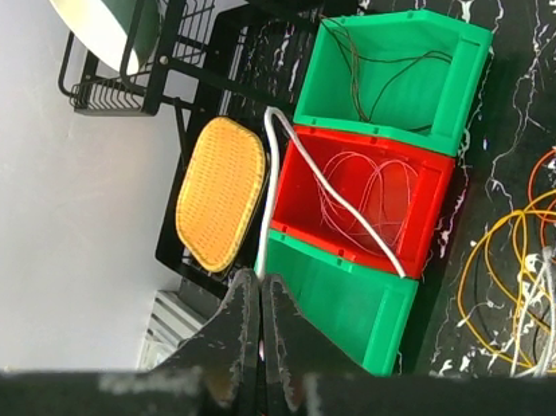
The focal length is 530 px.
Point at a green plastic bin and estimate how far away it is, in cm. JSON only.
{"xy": [421, 109], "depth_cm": 55.8}
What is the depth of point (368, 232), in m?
0.581
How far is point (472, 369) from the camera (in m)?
0.475
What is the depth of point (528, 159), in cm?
46.5
